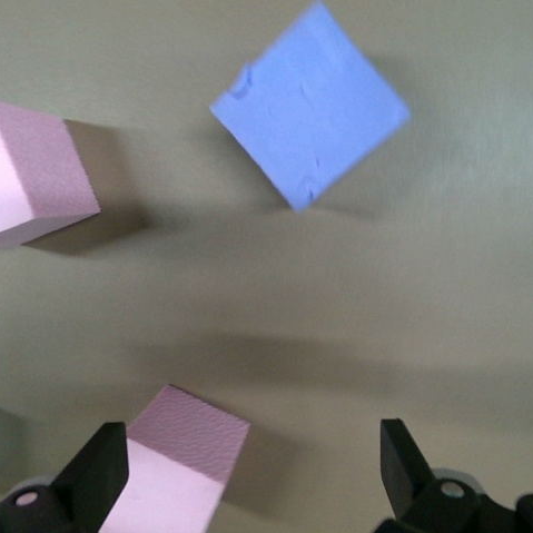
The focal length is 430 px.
<question>If this image had been mistakenly mirrored left-to-right, on which side of the light blue block seen at (311, 106) would the pale pink cube seen at (7, 183) appear, right or left? Answer in JSON.</question>
<answer>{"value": "right"}</answer>
<question>Scanning the image from right to left, is the light blue block seen at (311, 106) passed before the pale pink cube seen at (7, 183)? Answer in JSON.</question>
<answer>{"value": "yes"}</answer>
